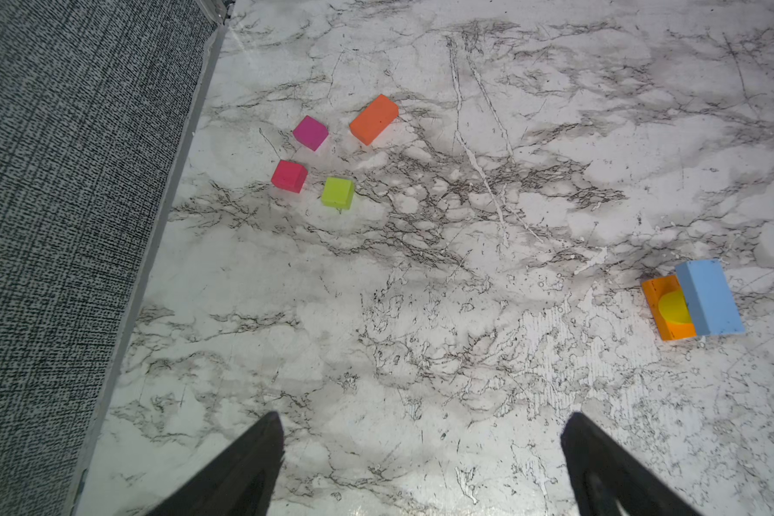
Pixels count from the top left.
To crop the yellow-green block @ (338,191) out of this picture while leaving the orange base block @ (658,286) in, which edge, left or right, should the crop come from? left
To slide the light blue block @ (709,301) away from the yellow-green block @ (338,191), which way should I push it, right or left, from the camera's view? right
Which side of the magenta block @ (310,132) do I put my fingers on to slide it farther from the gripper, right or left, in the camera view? right
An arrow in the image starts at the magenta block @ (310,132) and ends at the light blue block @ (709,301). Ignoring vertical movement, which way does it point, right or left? right
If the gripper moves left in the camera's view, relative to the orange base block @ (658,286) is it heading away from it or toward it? away from it
